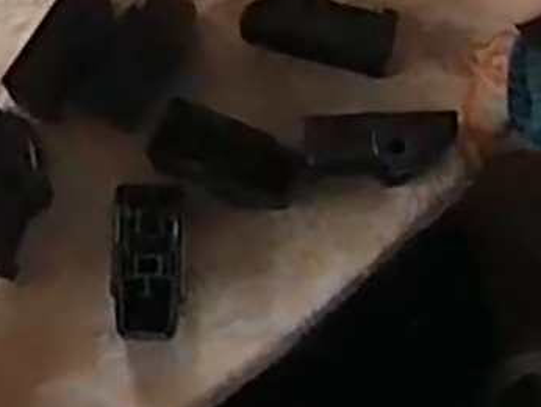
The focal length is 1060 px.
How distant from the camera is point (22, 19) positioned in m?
0.369

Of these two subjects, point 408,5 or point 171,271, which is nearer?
point 171,271

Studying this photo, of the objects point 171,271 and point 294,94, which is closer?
point 171,271

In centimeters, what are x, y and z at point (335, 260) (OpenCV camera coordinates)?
(2.1, 1.9, 34.8)

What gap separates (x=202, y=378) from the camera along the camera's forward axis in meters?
0.339

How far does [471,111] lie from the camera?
1.178ft

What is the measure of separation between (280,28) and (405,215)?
7.4cm

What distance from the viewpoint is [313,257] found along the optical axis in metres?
0.348

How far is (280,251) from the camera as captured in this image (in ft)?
1.137

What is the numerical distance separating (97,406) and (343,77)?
0.137 meters

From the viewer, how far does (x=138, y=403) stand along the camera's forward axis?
0.335 metres

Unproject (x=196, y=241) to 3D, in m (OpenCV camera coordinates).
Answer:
(-0.024, 0.013, 0.346)

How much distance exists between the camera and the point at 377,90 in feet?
1.187

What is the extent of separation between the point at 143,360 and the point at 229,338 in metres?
0.028

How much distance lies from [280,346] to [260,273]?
25 mm

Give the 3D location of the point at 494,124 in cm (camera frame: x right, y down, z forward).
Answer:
(7.6, -2.7, 35.9)

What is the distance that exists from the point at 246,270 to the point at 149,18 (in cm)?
9.1

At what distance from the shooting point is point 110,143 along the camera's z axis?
1.179 ft

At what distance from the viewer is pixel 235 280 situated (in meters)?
0.345

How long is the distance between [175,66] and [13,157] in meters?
0.063
